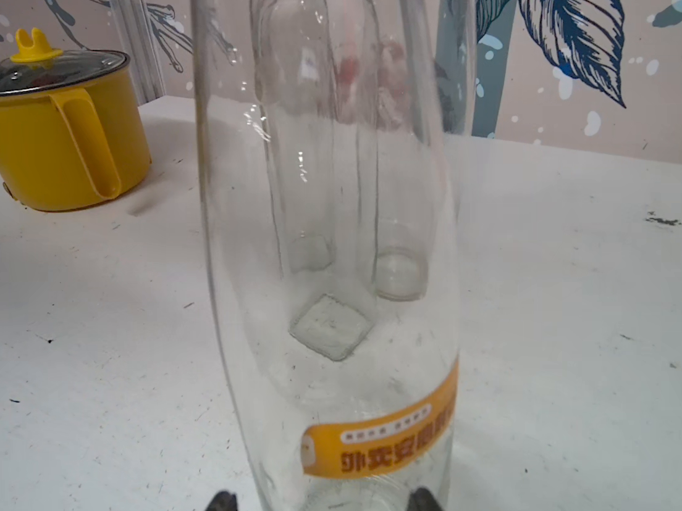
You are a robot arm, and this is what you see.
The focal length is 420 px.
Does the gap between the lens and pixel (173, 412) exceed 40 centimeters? nope
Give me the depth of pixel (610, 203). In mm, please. From the lens, pixel (610, 203) is about 439 millimeters away.
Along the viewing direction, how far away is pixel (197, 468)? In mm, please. Pixel (197, 468) lies at roughly 222 millimeters from the camera.
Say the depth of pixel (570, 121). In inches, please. From the lens, pixel (570, 121) is about 22.0 inches away.
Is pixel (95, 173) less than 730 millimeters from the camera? yep
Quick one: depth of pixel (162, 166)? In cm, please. Pixel (162, 166) is at a depth of 53.3 centimeters.
